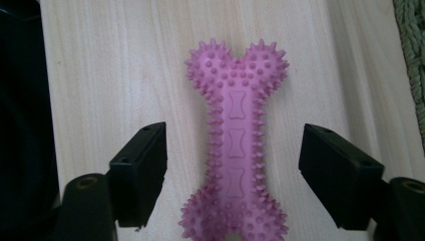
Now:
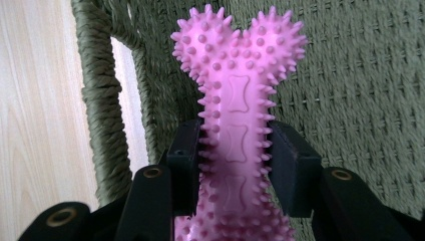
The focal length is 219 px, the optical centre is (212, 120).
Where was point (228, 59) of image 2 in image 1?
moved
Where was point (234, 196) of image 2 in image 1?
moved
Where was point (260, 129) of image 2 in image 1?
moved
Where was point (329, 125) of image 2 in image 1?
out of view
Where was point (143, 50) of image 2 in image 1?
out of view
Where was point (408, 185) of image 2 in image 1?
out of view
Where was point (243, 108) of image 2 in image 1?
moved
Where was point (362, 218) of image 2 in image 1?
on the gripper
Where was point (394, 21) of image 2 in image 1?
out of view
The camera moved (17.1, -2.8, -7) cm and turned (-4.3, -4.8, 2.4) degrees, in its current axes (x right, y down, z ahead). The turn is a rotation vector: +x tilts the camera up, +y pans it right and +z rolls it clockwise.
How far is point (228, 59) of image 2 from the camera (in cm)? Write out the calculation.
In image 1: it moved, so can't triangulate
Depth by eye ≈ 7.4 cm
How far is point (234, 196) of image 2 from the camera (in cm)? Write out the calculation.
In image 1: it moved, so can't triangulate
Depth by eye ≈ 7.3 cm
